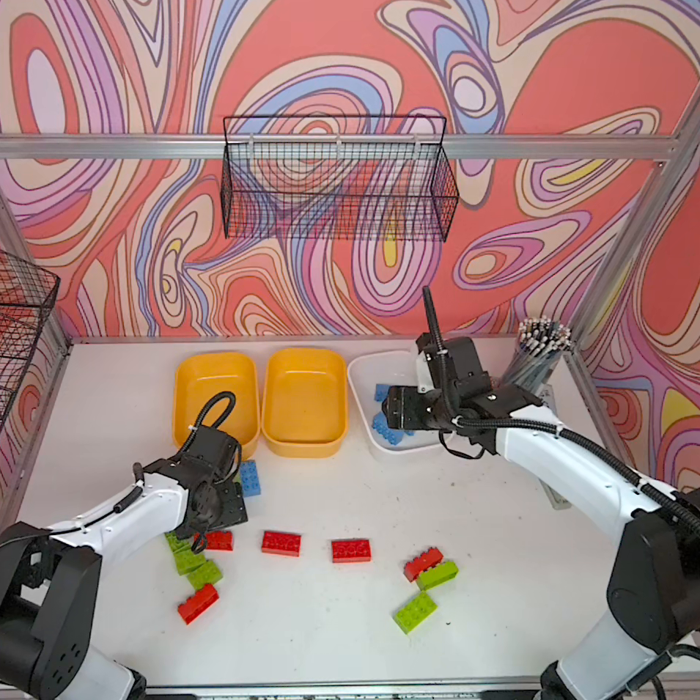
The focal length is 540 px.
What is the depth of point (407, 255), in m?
1.142
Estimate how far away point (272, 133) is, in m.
0.944
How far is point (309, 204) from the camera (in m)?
1.043
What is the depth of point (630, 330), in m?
1.096
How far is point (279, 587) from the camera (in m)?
0.879
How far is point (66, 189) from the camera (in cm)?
100.3
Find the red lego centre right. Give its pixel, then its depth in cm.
(343, 551), 90.1 cm
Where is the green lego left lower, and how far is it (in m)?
(208, 574), 0.869 m
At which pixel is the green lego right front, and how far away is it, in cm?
(414, 613), 83.4 cm
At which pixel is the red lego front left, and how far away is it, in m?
(196, 606), 0.824 m
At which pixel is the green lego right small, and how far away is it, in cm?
(443, 572), 86.7 cm
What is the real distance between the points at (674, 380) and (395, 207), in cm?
59.6
